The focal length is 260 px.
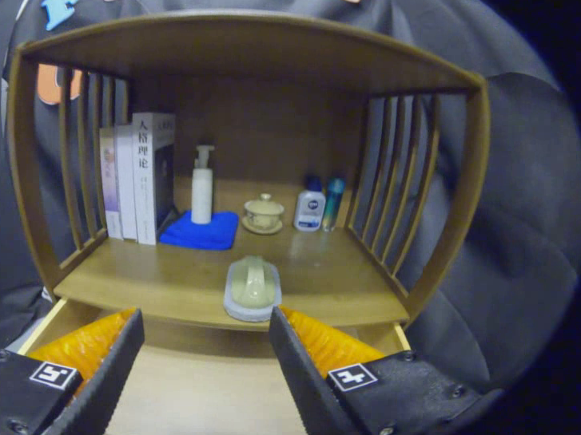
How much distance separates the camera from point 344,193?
60.4cm

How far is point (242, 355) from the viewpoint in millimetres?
322

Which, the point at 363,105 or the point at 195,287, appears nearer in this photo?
the point at 195,287

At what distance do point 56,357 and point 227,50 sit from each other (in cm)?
39.4

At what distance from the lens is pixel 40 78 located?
1.504 ft

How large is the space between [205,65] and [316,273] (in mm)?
449

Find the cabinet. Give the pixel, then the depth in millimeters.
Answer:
(245,49), 264 millimeters

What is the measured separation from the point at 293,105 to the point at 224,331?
519 mm

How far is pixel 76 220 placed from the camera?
0.300 m

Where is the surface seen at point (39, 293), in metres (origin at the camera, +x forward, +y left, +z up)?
(0.814, 1.282, -0.505)

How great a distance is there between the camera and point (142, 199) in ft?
1.264

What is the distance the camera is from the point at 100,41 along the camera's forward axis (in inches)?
6.32

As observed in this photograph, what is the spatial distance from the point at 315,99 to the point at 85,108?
0.456 m

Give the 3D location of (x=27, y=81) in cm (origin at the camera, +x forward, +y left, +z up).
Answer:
(12.6, 27.4, 18.7)

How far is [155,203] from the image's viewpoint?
0.407 meters

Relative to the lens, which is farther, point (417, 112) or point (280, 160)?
point (280, 160)

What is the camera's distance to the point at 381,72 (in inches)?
11.83

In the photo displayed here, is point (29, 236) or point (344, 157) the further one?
point (344, 157)
